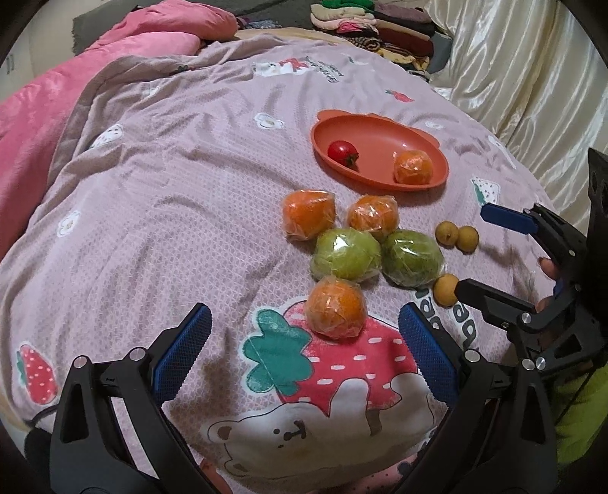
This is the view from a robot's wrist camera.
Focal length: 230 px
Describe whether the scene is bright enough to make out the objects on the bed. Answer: Yes, bright enough.
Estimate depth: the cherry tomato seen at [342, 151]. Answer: 21.5 cm
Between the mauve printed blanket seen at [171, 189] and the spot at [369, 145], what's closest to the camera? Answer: the mauve printed blanket seen at [171, 189]
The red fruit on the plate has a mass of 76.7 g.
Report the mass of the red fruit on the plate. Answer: The red fruit on the plate has a mass of 76.7 g.
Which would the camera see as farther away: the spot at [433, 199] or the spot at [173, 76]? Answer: the spot at [173, 76]
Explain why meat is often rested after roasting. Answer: Resting lets the juices settle back through the meat, so less runs out when it is carved.
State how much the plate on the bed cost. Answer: I can't tell the plate's price from the photo.
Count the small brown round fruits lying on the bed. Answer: Three small brown fruits.
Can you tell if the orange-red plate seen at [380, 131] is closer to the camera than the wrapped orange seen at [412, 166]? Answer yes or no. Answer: no
